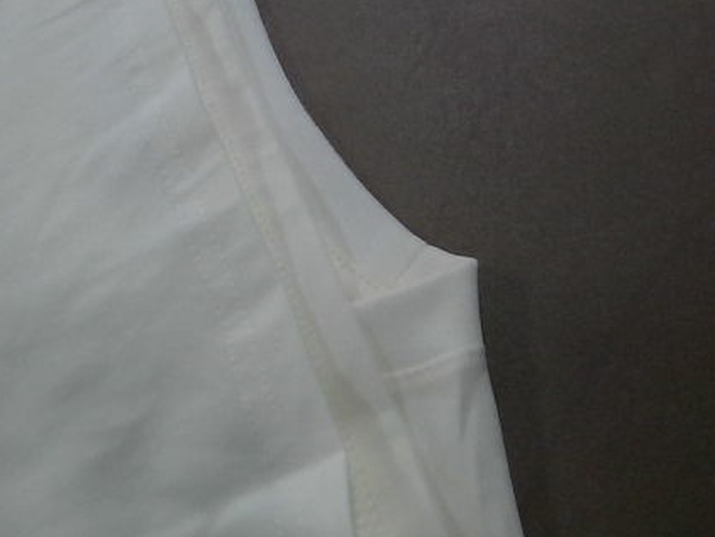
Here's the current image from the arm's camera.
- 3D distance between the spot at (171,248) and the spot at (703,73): 152 millimeters
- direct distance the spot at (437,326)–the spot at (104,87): 125 millimeters
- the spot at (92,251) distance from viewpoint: 215 millimeters
